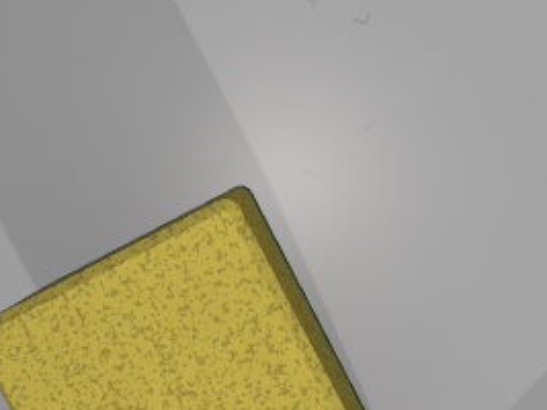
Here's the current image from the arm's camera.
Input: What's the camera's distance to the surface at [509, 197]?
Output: 173 mm
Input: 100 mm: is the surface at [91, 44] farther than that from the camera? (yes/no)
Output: Yes
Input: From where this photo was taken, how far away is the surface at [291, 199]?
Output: 175 mm
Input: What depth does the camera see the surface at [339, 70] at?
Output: 172 mm
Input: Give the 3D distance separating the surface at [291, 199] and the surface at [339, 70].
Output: 32 mm
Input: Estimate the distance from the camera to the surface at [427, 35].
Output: 171 mm
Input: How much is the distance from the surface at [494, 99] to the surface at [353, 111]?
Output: 32 mm
